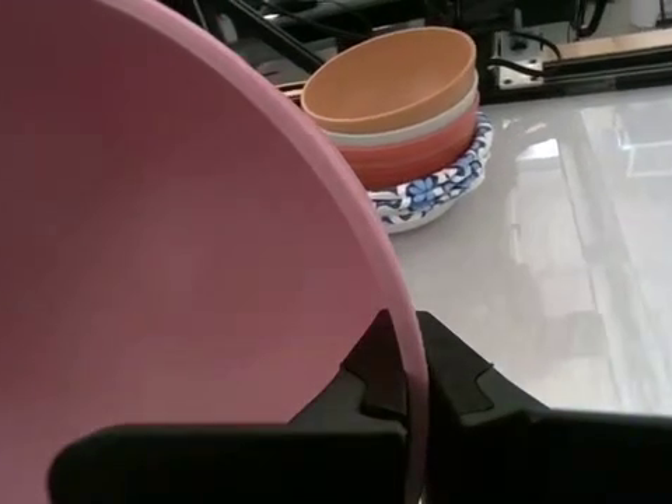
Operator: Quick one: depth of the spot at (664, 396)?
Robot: 26 centimetres
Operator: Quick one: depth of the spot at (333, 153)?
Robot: 8 centimetres
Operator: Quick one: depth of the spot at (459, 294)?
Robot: 37 centimetres
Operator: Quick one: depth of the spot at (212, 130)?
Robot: 11 centimetres
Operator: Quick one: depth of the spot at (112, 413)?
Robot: 14 centimetres
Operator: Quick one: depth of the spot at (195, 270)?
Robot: 13 centimetres
